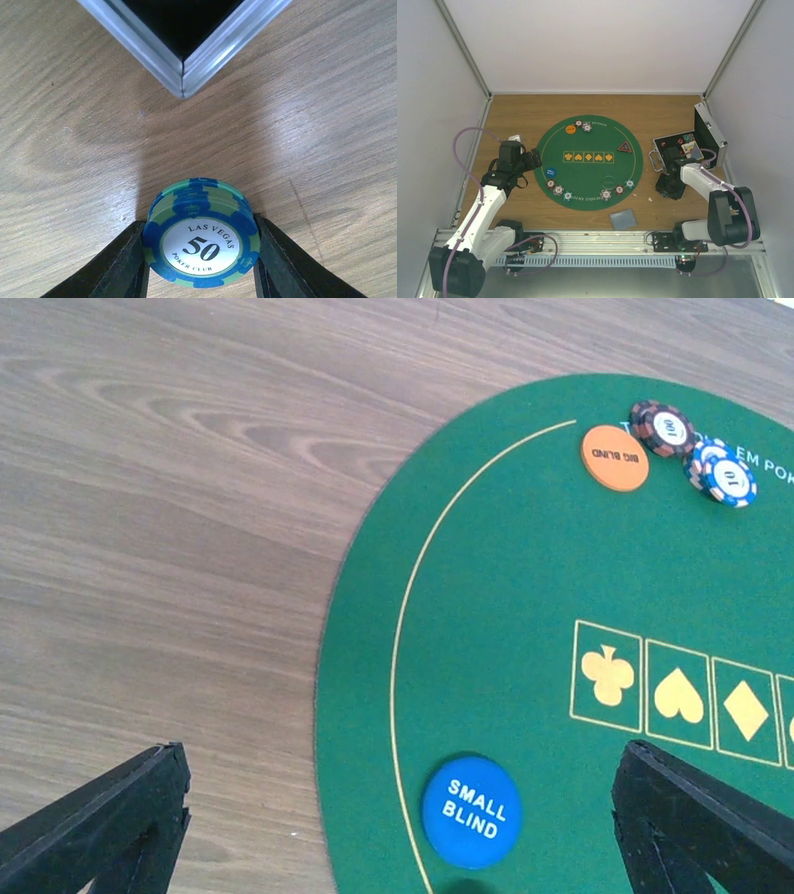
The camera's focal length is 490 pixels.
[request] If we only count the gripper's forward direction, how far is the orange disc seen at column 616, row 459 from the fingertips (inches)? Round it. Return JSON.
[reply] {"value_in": 10}
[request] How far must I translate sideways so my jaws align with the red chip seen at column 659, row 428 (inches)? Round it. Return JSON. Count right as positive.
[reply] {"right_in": 7}
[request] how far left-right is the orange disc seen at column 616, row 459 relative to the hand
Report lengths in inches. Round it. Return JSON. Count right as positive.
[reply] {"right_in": 6}
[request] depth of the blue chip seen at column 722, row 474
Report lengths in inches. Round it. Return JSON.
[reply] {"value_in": 13}
